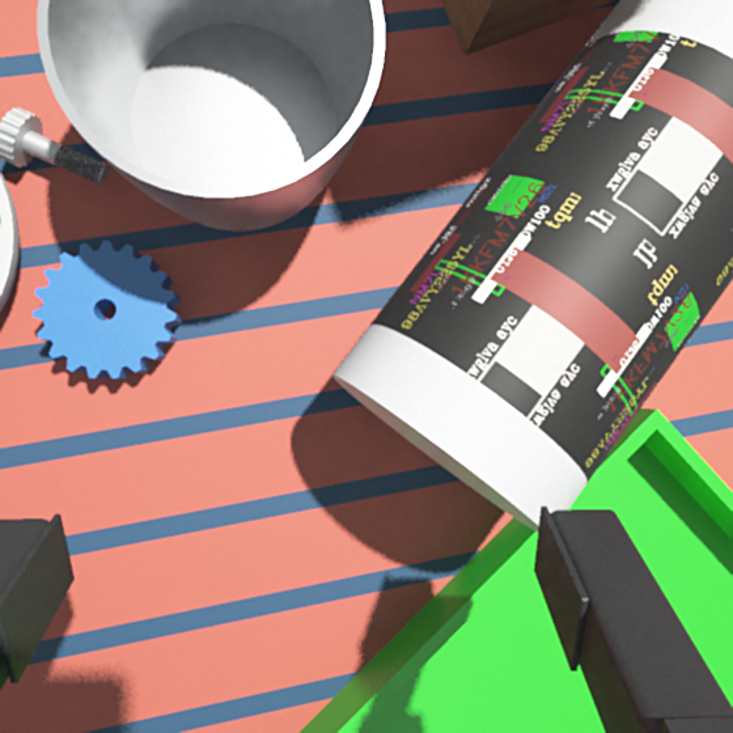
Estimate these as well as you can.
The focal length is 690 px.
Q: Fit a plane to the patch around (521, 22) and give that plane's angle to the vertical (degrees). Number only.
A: 0
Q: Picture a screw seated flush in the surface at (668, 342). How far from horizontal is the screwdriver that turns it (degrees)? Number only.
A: 49
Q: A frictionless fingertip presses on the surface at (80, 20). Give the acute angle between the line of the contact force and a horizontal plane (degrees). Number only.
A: 4
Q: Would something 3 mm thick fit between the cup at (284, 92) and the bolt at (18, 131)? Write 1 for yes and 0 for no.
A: 1
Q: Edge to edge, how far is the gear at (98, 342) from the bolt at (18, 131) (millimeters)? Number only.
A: 16
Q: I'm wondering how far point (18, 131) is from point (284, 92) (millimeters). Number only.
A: 70
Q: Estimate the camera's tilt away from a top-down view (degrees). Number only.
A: 6
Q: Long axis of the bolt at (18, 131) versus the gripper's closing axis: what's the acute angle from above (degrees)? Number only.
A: 24
